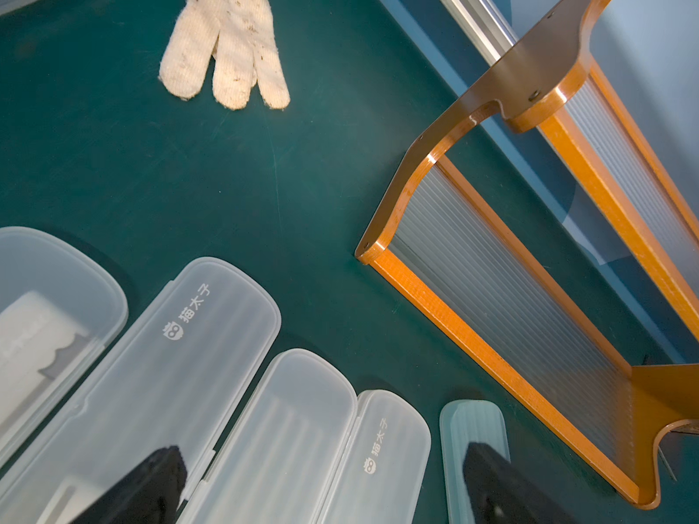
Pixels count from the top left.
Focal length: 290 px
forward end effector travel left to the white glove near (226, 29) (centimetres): 24.8
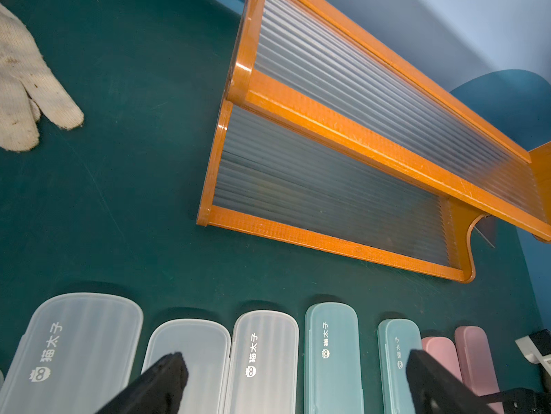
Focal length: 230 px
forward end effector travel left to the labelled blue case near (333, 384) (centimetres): 9.9
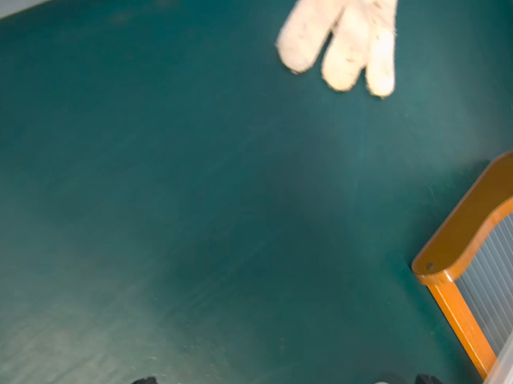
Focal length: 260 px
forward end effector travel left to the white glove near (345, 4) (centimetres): 19.8
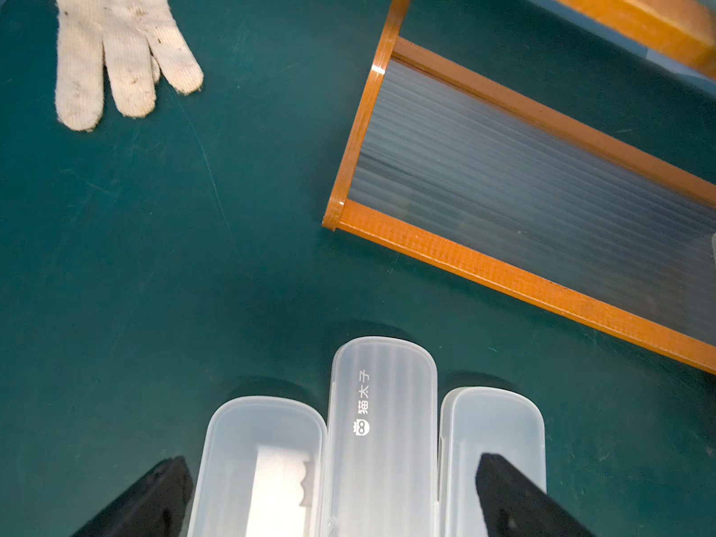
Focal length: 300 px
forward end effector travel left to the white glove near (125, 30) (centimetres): 22.7
